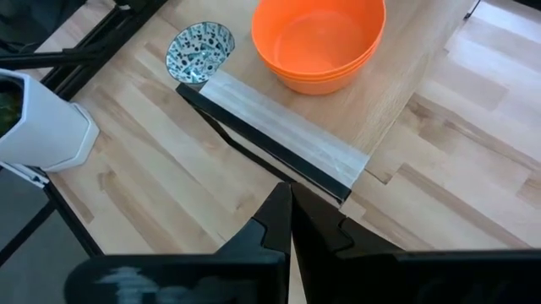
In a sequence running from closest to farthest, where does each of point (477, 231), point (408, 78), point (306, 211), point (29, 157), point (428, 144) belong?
1. point (306, 211)
2. point (408, 78)
3. point (477, 231)
4. point (428, 144)
5. point (29, 157)

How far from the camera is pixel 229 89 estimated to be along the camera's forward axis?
0.312 m

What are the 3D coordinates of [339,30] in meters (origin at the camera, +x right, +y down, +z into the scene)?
(0.073, -0.126, 0.285)

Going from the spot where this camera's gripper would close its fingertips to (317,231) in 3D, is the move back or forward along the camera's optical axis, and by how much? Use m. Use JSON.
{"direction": "back", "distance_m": 0.038}

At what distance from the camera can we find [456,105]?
39.9 centimetres

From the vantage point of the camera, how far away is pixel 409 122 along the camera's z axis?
1.332 ft

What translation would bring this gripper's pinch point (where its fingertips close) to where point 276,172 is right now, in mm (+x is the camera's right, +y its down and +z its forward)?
(1, 13, 309)

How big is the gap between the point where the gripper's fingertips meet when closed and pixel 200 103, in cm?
19.8

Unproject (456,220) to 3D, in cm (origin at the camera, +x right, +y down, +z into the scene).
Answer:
(24.5, 9.0, 35.6)

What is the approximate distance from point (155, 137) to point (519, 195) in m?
0.547

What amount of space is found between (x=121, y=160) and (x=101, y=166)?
4.2cm

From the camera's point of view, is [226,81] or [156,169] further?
[156,169]

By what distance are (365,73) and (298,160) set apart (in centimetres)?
11.5

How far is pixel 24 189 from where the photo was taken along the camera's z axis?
522 mm

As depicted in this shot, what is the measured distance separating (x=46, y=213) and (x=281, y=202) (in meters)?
0.587

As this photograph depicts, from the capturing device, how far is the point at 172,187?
0.455 m

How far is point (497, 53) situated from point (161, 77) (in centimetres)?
56.0

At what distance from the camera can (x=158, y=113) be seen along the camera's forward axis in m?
0.503

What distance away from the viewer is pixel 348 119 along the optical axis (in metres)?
0.273

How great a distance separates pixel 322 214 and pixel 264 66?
0.261m

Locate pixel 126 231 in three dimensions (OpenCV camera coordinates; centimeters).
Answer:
(-23.4, 13.1, 44.8)

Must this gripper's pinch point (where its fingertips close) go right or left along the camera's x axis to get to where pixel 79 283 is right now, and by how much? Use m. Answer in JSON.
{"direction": "left", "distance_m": 0.034}

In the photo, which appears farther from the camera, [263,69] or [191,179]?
[191,179]

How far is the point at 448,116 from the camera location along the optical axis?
39.7cm

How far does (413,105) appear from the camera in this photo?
0.412 metres

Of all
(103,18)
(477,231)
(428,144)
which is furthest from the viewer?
(103,18)

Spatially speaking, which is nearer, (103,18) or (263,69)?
(263,69)
